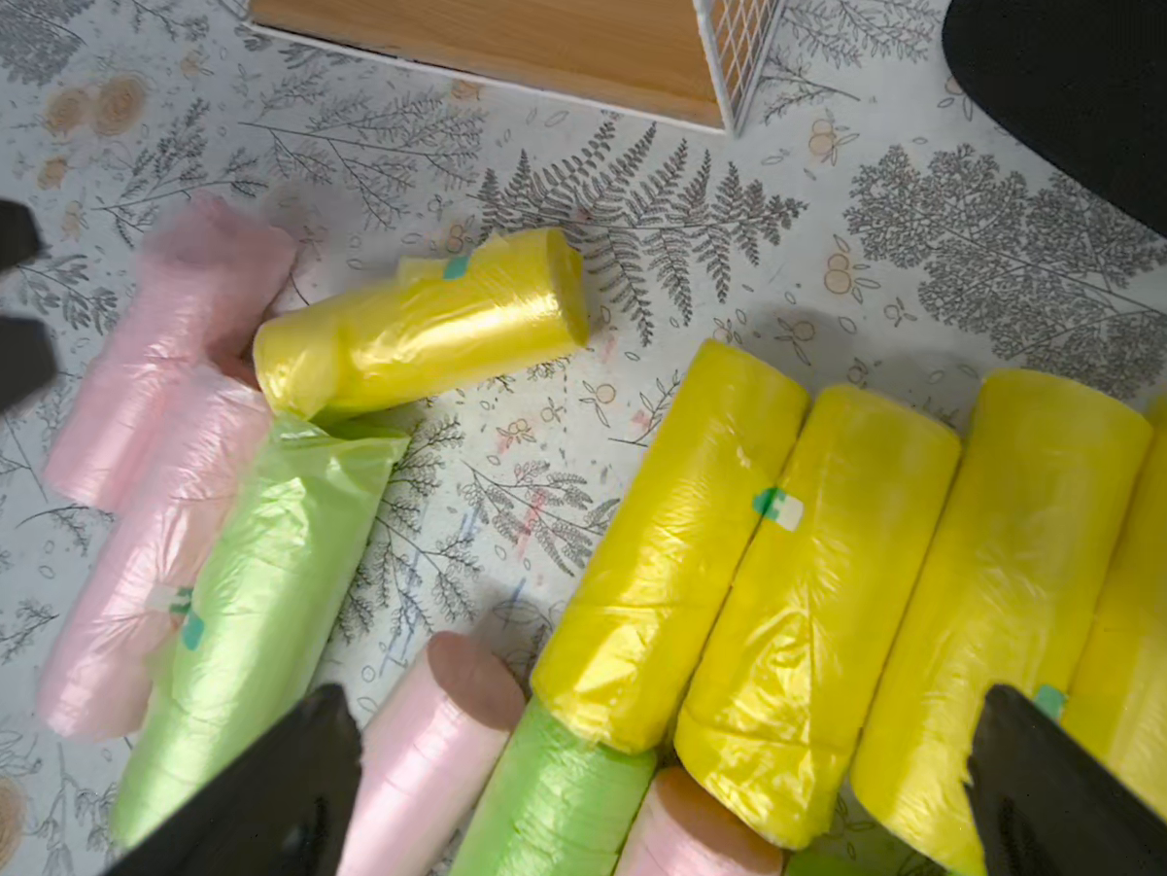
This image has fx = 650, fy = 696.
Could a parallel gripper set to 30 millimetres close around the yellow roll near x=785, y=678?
No
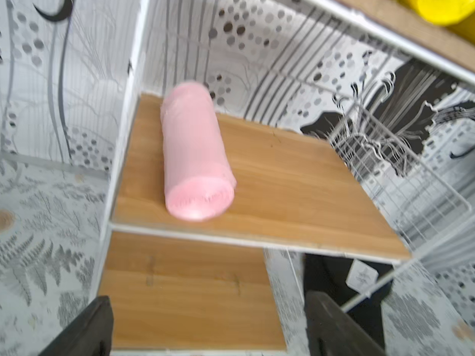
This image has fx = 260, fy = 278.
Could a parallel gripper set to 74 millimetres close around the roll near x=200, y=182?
Yes
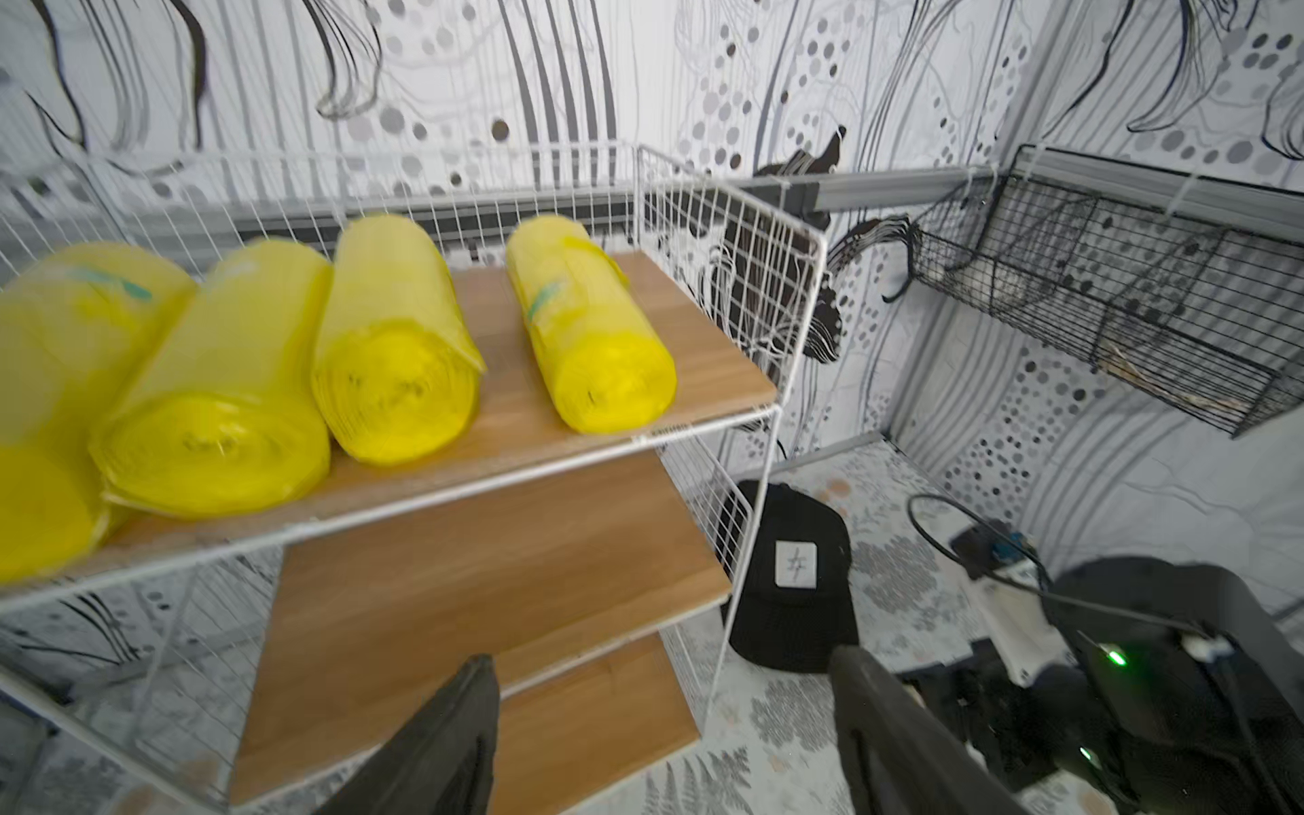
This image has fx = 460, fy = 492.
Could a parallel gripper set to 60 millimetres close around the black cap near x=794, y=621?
No
